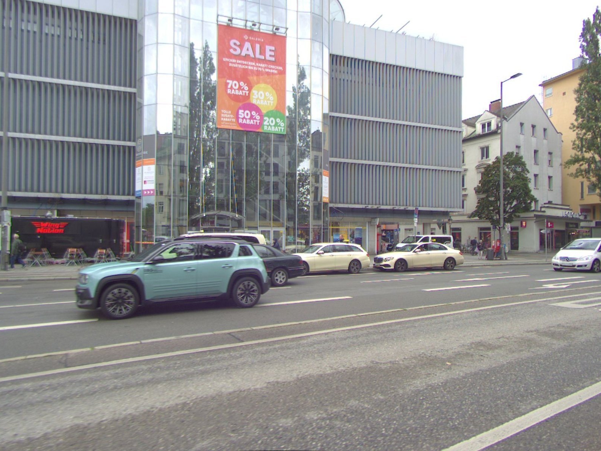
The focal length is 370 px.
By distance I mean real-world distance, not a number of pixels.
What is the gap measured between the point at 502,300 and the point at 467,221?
157 feet

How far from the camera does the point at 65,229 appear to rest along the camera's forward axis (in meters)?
22.0

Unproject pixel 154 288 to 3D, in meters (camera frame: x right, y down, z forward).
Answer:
(-2.90, 1.19, 7.21)

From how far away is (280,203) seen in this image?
67606 mm

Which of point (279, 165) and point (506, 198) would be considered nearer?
point (279, 165)

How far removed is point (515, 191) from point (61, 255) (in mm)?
43123

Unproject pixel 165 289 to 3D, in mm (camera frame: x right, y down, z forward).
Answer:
(-2756, 1252, 7407)

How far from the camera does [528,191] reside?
51463mm

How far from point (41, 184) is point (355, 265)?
921 inches

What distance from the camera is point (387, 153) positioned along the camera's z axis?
36521mm

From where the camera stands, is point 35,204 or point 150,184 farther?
point 35,204

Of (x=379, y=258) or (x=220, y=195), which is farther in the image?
(x=220, y=195)

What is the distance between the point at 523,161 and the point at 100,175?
143 ft

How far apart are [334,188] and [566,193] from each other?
41960 millimetres

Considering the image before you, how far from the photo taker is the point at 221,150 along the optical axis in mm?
28119

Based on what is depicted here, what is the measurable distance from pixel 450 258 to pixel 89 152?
84.8 feet

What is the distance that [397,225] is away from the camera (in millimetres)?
59828

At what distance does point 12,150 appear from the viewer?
83.4 ft

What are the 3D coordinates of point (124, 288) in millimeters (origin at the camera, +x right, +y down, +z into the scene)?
(-3418, 1183, 7029)

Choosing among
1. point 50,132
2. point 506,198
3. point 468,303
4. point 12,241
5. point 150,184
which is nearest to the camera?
point 468,303

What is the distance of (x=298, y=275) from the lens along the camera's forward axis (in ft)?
42.3

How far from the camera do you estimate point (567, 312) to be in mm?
6790

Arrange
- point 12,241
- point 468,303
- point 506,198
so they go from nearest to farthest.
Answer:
1. point 468,303
2. point 12,241
3. point 506,198
